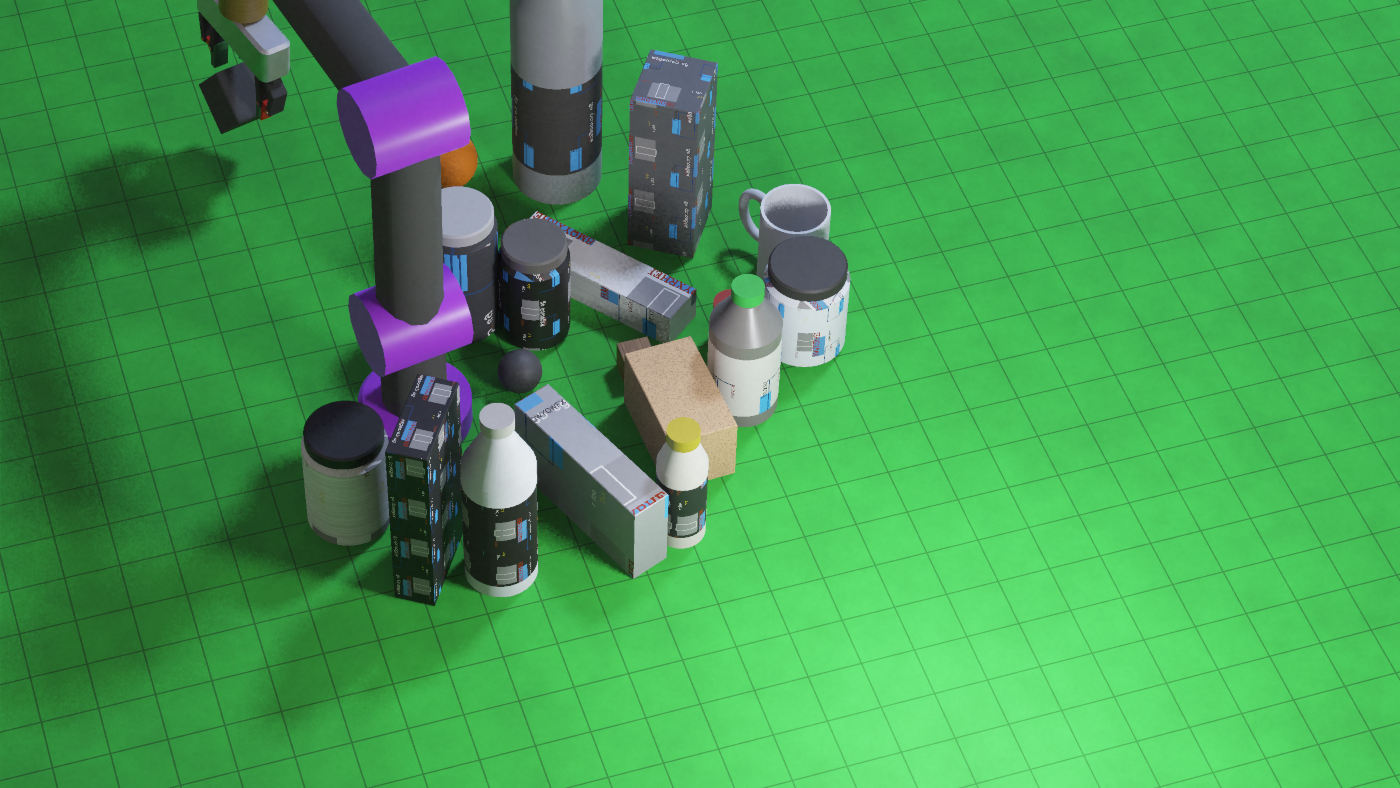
Distance (the bottle located at x=684, y=482, the surface at x=812, y=351) - 0.26 m
Distance (the surface at x=564, y=22, the box located at x=594, y=482) - 0.46 m
Distance (the block located at x=231, y=97, the surface at x=832, y=53) - 0.63 m
